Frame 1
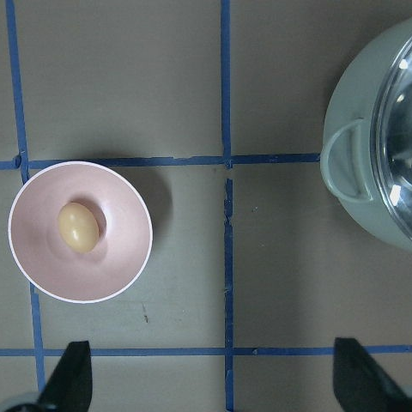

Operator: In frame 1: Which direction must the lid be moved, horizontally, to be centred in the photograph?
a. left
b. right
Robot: a. left
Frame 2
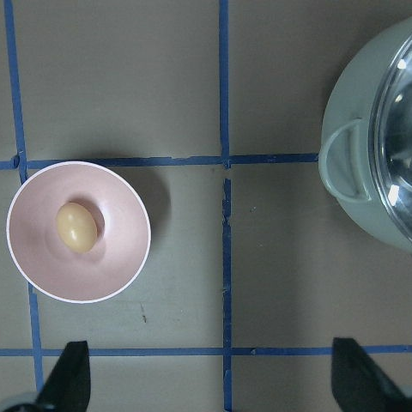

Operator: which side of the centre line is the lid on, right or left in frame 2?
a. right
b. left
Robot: a. right
